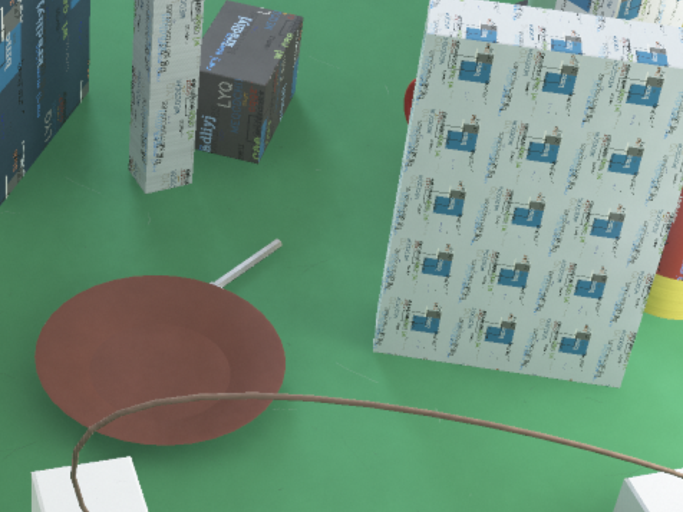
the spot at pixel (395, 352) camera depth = 120.5 centimeters
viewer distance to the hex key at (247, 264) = 126.2 centimeters
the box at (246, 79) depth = 133.5 centimeters
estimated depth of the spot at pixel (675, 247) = 123.7 centimeters
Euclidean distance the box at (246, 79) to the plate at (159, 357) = 28.4 centimeters
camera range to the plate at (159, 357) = 116.9 centimeters
